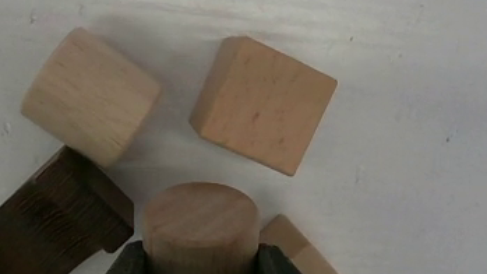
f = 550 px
If this picture were rotated 90 degrees clockwise, which of the tan cube at x=264, y=104 or the small tan wooden cylinder at x=198, y=245 would be further left?

The small tan wooden cylinder

If the tan wedge were slid straight toward the small tan wooden cylinder at x=198, y=245, would it move right or left across the image?

Left

Reading the scene right to left like a line of text, which comes first, the small tan wooden cylinder at x=198, y=245 or the tan wedge?

The tan wedge

True or false: from the camera, it is false that the tan cube at x=264, y=104 is left of the pale block at x=91, y=94?

True

After a left-right flip of the picture, where would the pale block at x=91, y=94 sit relative to the tan cube at x=264, y=104: left or right?

Right

